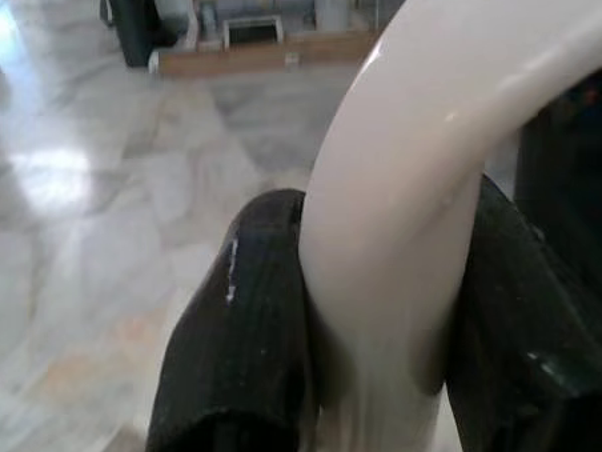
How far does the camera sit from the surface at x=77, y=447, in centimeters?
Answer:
91.6 cm
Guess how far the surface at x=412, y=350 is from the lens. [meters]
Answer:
0.068 m
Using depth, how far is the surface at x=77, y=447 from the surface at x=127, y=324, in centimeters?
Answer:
26.6 cm
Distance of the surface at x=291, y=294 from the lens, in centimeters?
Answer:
6.6 cm
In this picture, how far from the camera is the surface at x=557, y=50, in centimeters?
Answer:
8.0 cm
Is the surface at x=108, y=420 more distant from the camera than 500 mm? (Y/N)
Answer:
Y
